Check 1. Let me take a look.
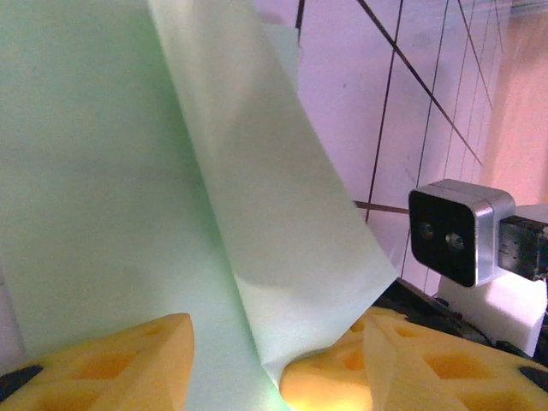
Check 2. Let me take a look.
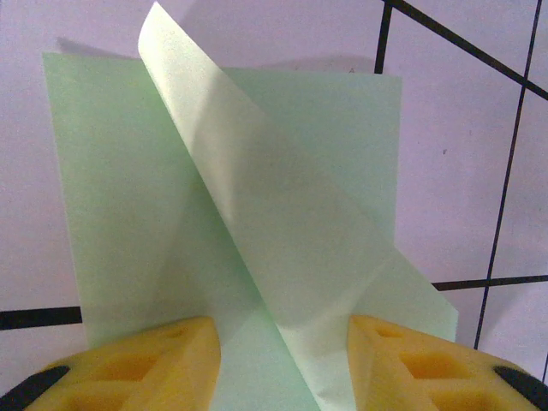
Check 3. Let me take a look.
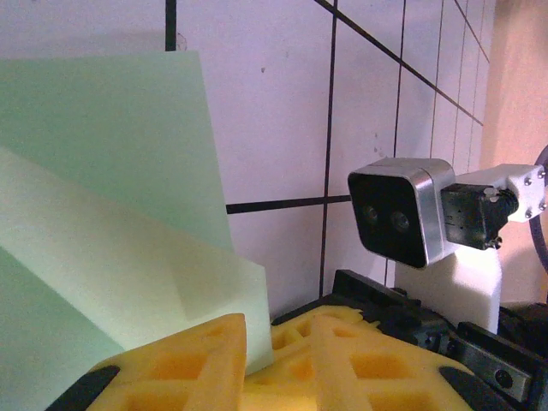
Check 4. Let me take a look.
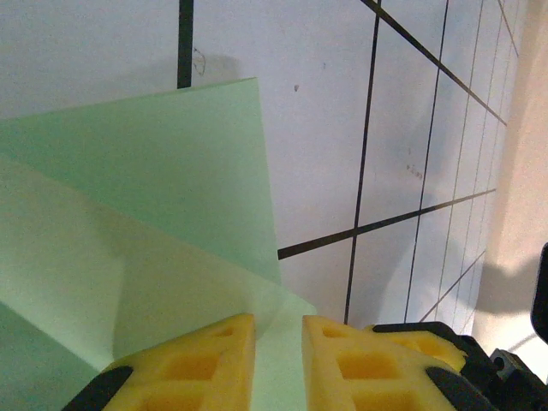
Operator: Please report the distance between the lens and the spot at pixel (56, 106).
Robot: About 0.061 m
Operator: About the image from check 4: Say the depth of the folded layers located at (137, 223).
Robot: About 0.071 m
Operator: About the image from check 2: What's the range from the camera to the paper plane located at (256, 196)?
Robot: About 0.092 m
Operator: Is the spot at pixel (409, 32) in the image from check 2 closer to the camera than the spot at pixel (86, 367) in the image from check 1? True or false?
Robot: False
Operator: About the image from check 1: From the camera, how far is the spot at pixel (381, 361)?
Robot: About 0.079 m
